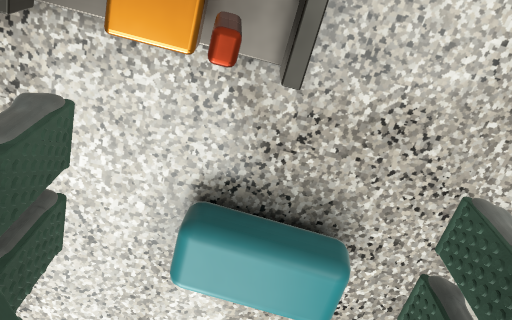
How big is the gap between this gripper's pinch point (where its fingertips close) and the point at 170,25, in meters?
0.19

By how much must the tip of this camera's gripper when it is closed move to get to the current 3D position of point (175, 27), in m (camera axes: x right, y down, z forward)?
(-0.051, -0.103, 0.145)

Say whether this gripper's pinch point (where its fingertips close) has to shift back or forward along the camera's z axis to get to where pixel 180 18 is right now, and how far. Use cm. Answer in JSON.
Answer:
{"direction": "forward", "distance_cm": 14.2}

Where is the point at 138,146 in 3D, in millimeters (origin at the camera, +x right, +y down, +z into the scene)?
(-105, -12, 394)

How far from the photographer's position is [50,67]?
1.192ft

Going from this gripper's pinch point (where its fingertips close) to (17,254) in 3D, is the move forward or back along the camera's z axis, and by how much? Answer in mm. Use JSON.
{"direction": "back", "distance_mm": 29}

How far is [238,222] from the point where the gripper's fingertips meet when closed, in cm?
25.6

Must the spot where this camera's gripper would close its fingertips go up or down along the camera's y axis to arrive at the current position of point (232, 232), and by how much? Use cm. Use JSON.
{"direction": "down", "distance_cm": 4.3}

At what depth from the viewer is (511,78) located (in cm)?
36.2

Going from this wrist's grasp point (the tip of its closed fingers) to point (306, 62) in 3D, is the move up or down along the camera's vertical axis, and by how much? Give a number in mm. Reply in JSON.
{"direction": "up", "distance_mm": 87}

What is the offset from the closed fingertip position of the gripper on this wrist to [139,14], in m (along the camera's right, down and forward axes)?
(-0.073, -0.110, 0.142)

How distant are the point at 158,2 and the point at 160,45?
26 mm

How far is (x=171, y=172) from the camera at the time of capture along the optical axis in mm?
405

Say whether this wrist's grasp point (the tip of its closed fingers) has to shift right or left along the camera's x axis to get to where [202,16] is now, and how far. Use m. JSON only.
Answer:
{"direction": "left", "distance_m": 0.034}

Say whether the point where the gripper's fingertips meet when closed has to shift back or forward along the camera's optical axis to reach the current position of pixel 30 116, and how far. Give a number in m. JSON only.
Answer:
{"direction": "back", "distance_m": 0.033}

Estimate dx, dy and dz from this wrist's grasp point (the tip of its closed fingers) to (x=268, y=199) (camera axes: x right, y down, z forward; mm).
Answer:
(12, 18, 282)

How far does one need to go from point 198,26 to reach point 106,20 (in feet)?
0.19

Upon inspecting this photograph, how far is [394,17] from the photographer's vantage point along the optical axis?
0.34 m

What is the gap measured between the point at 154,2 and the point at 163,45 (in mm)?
27

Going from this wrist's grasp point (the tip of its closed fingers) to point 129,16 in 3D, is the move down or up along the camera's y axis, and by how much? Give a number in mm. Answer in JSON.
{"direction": "up", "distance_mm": 109}
